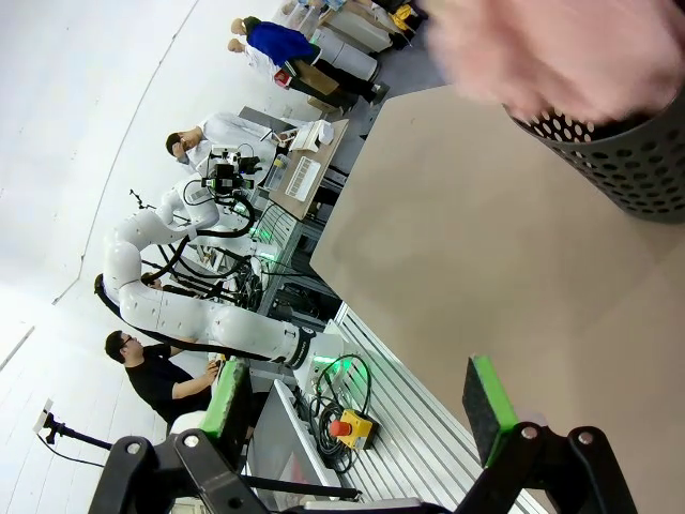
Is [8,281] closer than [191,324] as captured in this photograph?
No

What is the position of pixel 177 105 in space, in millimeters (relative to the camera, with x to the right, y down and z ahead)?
(-1583, -1516, 3238)

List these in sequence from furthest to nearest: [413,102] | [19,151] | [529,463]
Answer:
[19,151]
[413,102]
[529,463]

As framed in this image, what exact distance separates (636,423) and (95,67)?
4.19 meters

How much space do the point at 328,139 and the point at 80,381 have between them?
2645mm

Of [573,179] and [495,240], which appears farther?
[495,240]

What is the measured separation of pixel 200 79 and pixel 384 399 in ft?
11.34

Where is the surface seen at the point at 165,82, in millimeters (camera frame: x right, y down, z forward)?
(-1688, -1723, 3121)

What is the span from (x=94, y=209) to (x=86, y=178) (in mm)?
323

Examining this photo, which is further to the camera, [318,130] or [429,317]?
[318,130]

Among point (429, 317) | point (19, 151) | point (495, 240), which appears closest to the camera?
point (495, 240)

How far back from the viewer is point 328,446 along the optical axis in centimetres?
100.9

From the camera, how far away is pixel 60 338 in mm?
2755

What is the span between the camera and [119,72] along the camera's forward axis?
291.1 centimetres

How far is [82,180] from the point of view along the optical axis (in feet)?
10.21

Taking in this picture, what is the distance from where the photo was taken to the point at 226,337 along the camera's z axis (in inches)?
36.75

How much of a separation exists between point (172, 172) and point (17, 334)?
212.5 centimetres

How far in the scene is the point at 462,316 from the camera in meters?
0.58

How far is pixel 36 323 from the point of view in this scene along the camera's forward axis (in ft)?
8.86

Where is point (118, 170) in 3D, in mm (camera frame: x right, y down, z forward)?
(-2170, -906, 3221)

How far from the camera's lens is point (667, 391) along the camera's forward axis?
273mm

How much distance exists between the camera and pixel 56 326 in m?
2.86

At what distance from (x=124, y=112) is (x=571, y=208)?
12.442 feet
